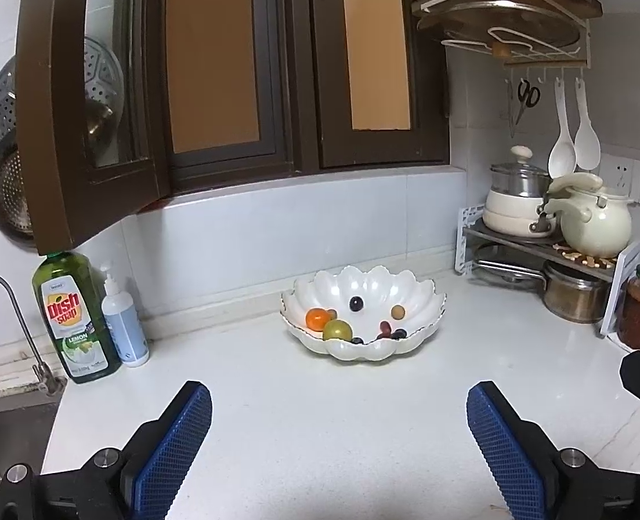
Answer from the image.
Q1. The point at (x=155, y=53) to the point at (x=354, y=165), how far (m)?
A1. roughly 0.490 metres

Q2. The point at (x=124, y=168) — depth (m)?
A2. roughly 0.450 metres

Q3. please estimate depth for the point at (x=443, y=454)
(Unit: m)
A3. roughly 0.349 metres

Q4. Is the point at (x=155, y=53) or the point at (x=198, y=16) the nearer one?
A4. the point at (x=155, y=53)

